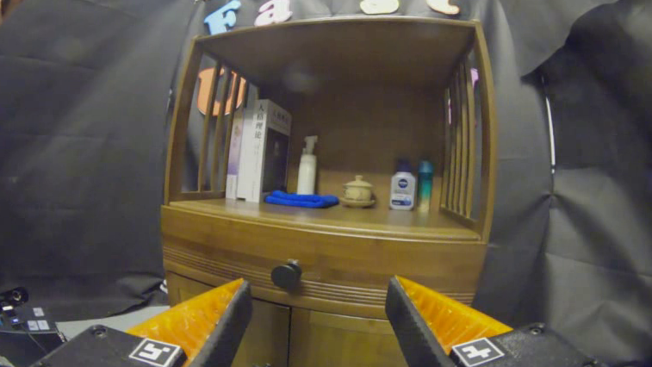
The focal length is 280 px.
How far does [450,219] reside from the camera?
0.511 m

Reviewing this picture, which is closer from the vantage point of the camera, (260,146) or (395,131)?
(260,146)

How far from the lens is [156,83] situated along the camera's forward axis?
3.673 ft

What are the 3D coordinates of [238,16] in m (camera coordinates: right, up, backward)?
(-0.476, 1.033, -1.186)

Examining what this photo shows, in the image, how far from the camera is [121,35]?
2.818 ft

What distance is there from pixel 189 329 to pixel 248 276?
0.336 m

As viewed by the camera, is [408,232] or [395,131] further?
[395,131]

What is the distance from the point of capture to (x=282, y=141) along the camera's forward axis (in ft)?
2.337

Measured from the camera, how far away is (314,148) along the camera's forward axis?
2.468ft

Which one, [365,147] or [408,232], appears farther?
[365,147]

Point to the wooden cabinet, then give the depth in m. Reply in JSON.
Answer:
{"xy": [324, 343], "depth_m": 0.378}

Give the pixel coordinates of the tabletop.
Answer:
(314,214)

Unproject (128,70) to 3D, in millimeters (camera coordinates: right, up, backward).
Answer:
(-941, 609, -957)

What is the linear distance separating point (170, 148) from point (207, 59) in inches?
42.03

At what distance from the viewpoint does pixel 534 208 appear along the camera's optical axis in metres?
0.770

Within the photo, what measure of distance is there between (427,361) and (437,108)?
28.23 inches

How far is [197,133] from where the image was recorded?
1227mm

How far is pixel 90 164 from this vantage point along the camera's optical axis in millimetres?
849

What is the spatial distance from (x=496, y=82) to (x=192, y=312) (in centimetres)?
114.1
